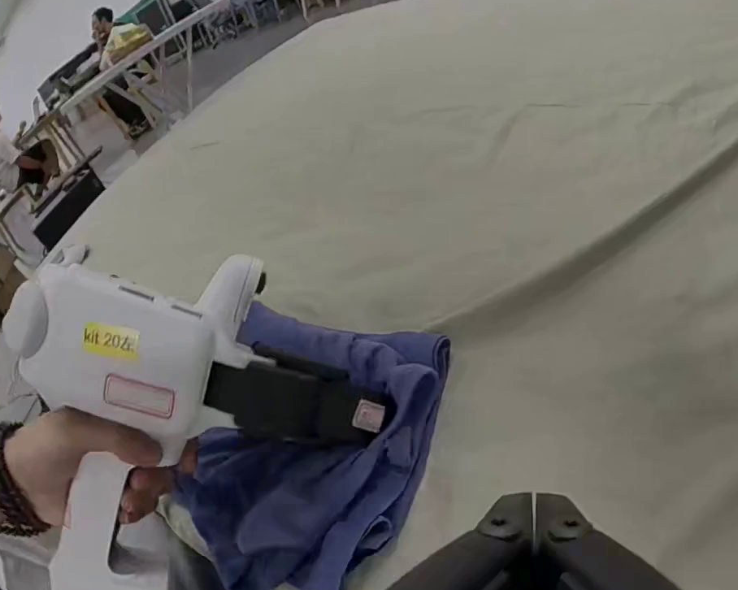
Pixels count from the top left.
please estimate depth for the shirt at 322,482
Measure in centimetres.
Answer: 29.7 centimetres
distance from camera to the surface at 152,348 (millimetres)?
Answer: 225 millimetres
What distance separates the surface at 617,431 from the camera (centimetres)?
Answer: 24.3 centimetres
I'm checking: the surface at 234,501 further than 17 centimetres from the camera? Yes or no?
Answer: yes
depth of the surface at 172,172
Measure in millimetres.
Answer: 946 millimetres
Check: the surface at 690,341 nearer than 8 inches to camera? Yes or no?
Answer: no
